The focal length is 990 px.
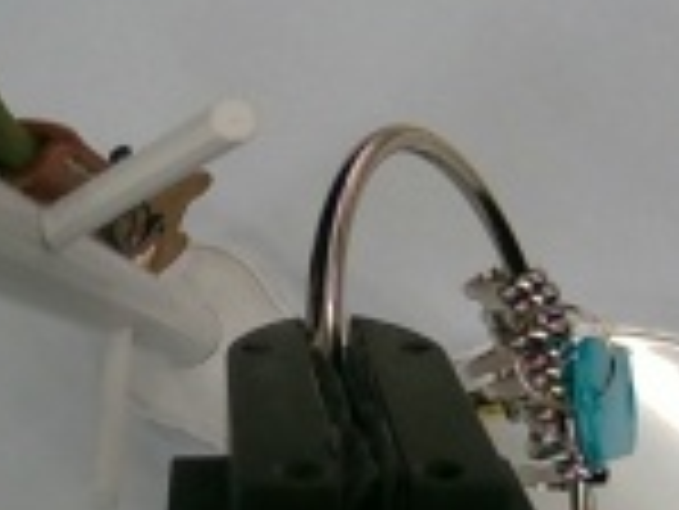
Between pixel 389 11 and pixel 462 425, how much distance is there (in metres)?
0.253

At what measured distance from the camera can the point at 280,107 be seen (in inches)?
12.75

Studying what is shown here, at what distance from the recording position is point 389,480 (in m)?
0.083

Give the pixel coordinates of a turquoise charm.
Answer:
(599, 398)

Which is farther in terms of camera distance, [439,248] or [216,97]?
[216,97]

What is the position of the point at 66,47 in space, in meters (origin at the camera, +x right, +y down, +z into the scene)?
(-0.094, -0.071, 0.339)

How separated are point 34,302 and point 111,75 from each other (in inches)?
6.27

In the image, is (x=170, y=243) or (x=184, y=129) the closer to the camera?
(x=184, y=129)

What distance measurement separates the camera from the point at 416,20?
0.323 meters

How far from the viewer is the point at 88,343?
0.317 m

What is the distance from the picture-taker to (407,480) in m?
0.079

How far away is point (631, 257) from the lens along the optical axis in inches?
11.77

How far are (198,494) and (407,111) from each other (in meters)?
0.240

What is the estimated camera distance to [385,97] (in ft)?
1.048

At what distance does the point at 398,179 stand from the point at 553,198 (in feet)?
0.153

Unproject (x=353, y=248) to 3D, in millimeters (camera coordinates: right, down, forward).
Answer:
(4, -2, 311)

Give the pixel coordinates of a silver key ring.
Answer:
[398,188]

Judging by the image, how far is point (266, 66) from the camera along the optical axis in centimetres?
32.7

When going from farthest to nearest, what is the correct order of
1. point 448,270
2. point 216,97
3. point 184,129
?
point 216,97 > point 448,270 > point 184,129
